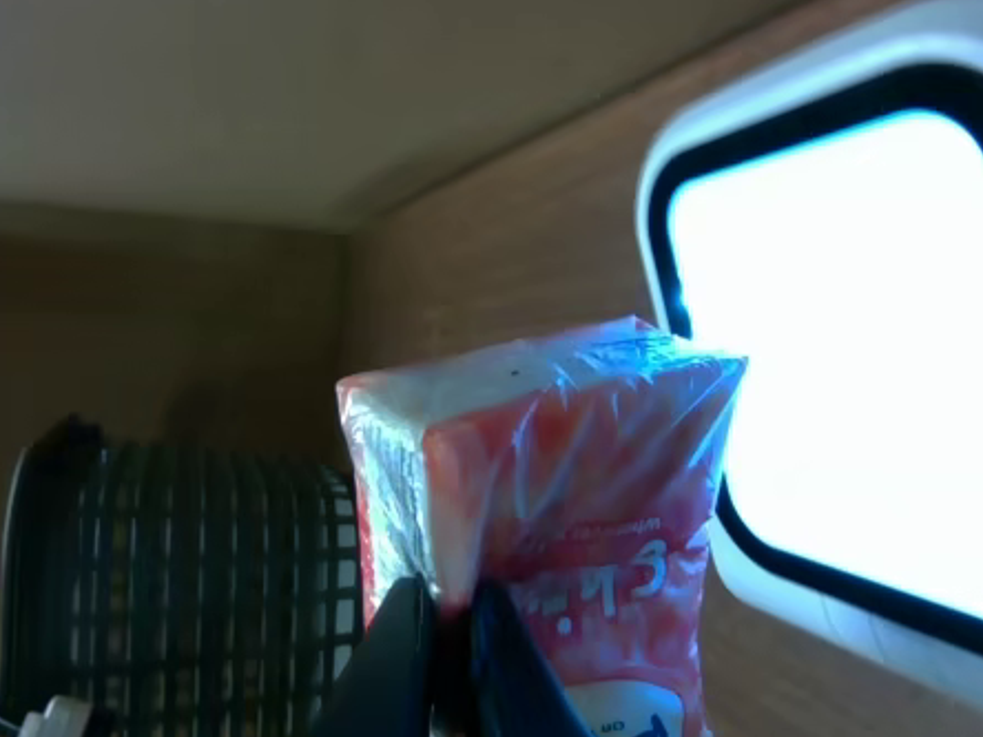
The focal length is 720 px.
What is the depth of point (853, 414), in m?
0.116
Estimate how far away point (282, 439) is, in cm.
80.6
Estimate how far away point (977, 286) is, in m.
0.094
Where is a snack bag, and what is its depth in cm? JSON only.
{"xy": [539, 445], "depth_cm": 8.6}
